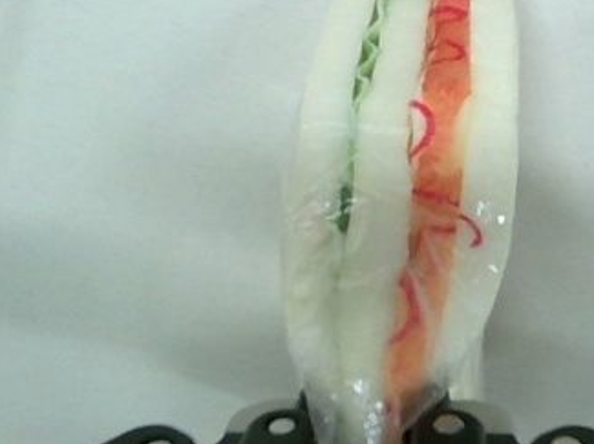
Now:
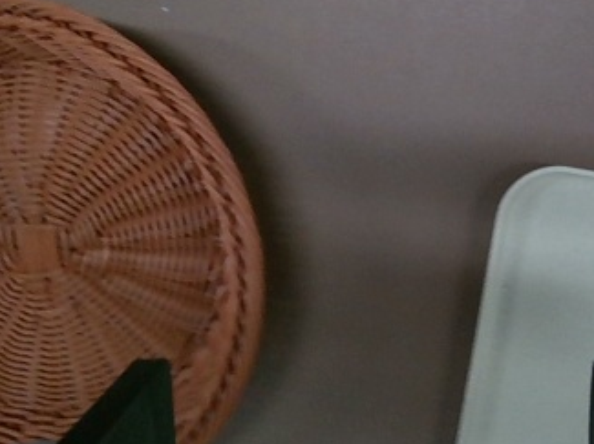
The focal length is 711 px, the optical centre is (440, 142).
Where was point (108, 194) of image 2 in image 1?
out of view
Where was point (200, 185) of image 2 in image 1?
out of view
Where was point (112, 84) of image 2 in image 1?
out of view
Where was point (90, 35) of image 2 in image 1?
out of view
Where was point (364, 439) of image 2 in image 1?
out of view
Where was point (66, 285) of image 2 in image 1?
out of view
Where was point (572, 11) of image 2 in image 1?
out of view
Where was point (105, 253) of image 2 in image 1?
out of view
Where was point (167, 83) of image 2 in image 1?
out of view
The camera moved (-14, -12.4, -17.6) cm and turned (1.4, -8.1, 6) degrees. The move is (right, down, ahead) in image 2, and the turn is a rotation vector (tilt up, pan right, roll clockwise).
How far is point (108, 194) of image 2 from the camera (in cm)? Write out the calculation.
Match in image 1: out of view, so can't triangulate
Estimated depth ~ 41.2 cm
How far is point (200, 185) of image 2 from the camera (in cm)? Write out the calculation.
Match in image 1: out of view, so can't triangulate
Estimated depth ~ 40.3 cm
